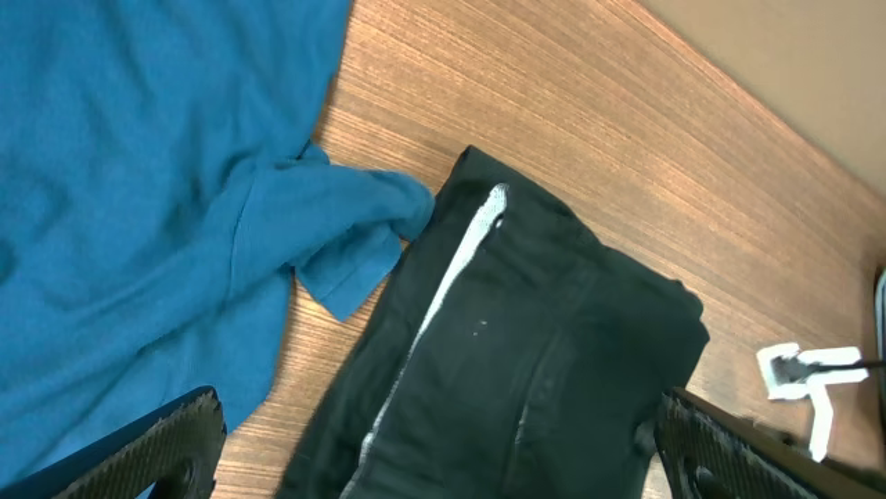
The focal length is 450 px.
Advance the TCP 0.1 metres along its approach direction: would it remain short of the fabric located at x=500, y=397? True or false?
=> true
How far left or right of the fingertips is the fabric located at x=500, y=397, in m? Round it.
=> right by 0.04 metres
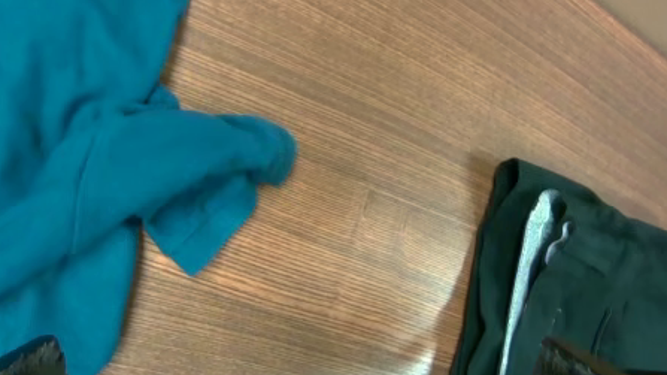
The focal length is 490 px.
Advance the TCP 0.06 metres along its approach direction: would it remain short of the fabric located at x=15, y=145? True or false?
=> true
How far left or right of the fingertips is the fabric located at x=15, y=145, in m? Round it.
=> left by 0.15 metres
